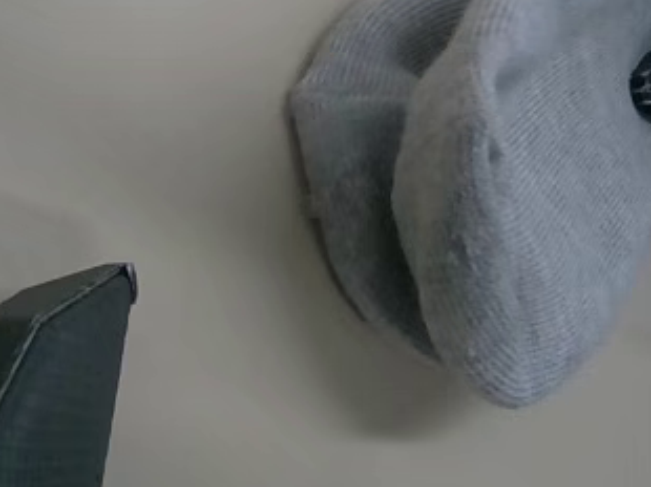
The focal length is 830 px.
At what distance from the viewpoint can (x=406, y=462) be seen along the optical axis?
13.3 centimetres

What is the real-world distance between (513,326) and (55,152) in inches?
2.72

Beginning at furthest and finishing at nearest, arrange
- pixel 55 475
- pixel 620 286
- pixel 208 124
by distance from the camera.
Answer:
1. pixel 620 286
2. pixel 208 124
3. pixel 55 475

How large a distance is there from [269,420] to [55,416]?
46mm

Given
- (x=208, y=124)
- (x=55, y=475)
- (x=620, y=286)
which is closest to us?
(x=55, y=475)

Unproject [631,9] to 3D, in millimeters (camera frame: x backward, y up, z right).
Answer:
(-183, 52, 68)

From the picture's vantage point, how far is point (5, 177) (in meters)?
0.10

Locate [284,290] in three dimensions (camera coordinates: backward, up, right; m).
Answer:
(-0.121, -0.007, -0.006)

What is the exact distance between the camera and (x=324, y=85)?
0.414ft

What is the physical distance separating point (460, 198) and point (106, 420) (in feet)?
0.18

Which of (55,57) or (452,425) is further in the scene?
(452,425)

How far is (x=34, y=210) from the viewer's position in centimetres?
10.0

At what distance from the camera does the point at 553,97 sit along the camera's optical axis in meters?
0.15

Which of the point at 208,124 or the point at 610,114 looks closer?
the point at 208,124

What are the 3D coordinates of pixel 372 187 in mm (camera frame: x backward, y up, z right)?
(-129, 9, 7)

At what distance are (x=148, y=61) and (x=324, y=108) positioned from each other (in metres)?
0.03

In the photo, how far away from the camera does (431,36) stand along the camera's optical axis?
14.2cm

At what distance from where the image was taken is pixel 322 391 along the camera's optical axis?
124 millimetres

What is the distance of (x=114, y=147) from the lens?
107 mm

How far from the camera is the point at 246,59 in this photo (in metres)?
0.12

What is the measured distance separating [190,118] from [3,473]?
60 mm

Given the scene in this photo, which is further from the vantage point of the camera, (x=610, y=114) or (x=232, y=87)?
(x=610, y=114)
